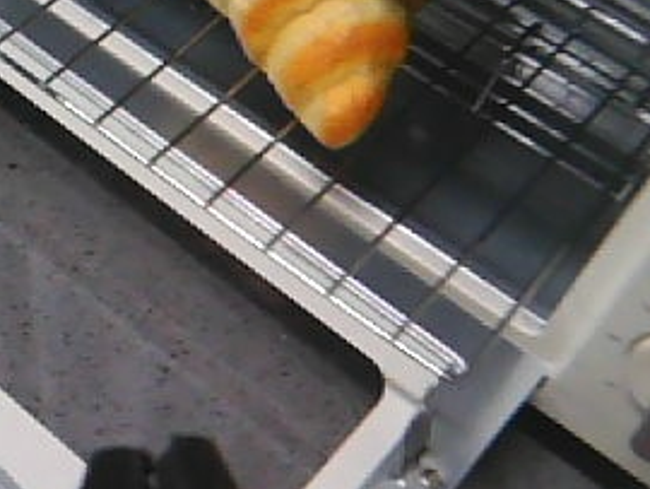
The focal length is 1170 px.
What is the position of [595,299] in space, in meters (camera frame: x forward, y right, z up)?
(0.350, 0.076, -0.016)

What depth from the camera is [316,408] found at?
403 millimetres

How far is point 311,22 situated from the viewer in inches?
14.26

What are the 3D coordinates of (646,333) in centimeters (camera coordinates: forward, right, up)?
(34.4, 8.8, -2.4)

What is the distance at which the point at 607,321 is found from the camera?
352mm

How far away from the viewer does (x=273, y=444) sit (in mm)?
391

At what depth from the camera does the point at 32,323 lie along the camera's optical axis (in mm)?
393

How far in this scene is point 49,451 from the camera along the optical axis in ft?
1.136

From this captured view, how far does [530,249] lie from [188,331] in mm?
119

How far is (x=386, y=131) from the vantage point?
1.410 feet

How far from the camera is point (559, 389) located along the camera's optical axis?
37.8cm

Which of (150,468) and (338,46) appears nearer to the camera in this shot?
(150,468)

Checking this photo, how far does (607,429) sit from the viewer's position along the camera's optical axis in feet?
1.236

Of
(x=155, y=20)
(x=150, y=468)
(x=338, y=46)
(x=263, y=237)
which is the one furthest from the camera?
(x=155, y=20)

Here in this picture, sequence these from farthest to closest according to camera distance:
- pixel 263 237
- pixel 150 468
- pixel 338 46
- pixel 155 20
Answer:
pixel 155 20
pixel 263 237
pixel 338 46
pixel 150 468

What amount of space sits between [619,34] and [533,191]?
3.19 inches

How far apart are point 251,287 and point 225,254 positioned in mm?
17

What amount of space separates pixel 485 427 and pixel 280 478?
0.067 metres

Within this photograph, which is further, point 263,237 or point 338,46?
point 263,237

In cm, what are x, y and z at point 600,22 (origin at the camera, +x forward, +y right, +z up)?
(46.8, 10.4, 8.5)

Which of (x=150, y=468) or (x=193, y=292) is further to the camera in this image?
(x=193, y=292)

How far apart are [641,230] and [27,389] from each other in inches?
7.63

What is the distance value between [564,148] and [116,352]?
6.98 inches
